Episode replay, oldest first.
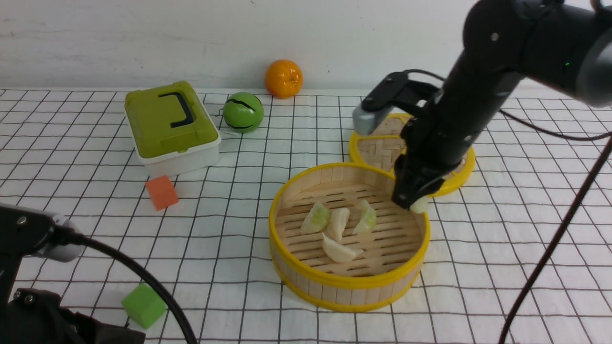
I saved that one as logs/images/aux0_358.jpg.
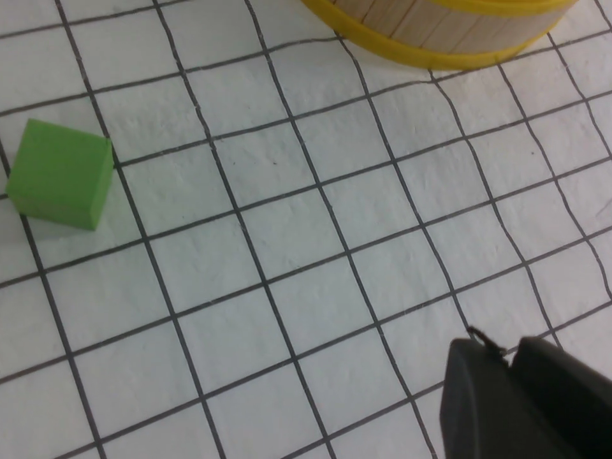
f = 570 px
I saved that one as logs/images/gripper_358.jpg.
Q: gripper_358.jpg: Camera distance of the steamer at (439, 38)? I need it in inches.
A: It's about 12.5 inches away.
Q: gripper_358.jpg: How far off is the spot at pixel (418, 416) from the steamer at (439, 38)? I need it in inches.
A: It comes to 7.9 inches.
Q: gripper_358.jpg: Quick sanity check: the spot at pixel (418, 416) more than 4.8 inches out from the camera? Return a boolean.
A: True
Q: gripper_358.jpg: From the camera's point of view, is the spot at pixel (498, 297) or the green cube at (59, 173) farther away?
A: the spot at pixel (498, 297)
